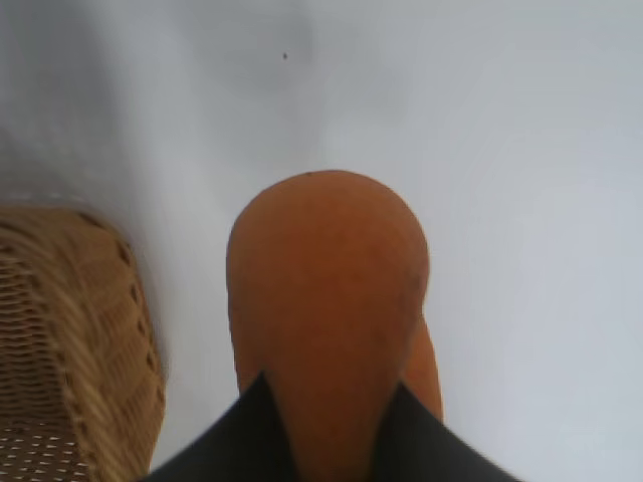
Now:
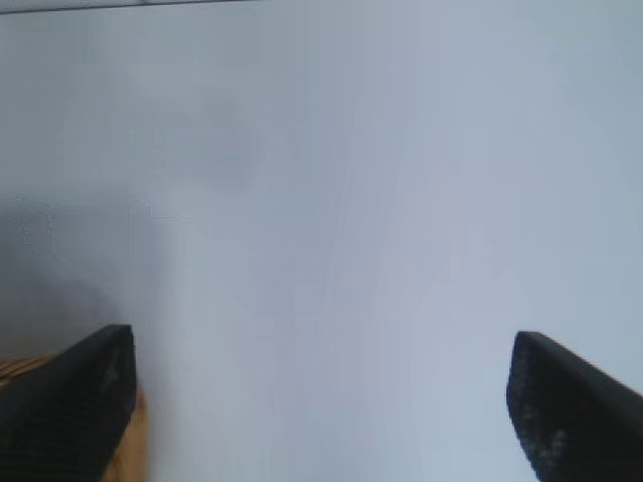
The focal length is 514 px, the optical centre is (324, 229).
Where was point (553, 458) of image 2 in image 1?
on the gripper
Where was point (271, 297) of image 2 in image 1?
[270, 100]
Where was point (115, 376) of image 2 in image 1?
on the gripper
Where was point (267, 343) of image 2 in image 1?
[272, 166]
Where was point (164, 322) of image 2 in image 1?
[136, 143]
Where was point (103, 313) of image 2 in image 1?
[62, 135]
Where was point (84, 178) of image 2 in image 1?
out of view
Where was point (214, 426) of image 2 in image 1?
[217, 270]
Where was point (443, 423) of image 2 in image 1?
[523, 263]
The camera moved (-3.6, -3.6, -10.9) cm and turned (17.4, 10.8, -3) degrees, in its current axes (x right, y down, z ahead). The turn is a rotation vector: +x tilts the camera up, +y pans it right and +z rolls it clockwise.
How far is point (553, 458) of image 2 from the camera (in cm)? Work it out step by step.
Match in image 1: it moves with the camera, so can't triangulate
Depth: about 10.4 cm
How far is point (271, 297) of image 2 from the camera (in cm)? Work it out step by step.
Match in image 1: (270, 100)
Lens distortion: small
With the camera's turn undone = (270, 100) rotated by (-17.4, -10.8, 3) degrees = (174, 252)
Parallax in x = 174 - 271 = -97 px
Pixels from centre = 174 - 324 = -150 px
Depth = (focal length * move right - pixels from centre * move ahead) / parallax = (514 * (-3.6) - (-150) * (-10.9)) / (-97) = (-1850.4 - 1635) / (-97) = -3485.4 / (-97) = 35.9 cm
